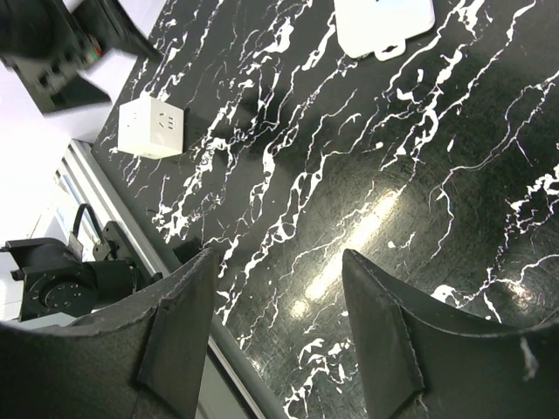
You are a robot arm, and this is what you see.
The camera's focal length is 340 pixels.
- Jaw opening for the small white socket block at (150,122), in cm? A rough figure will do. Format: JSON
- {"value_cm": 8}
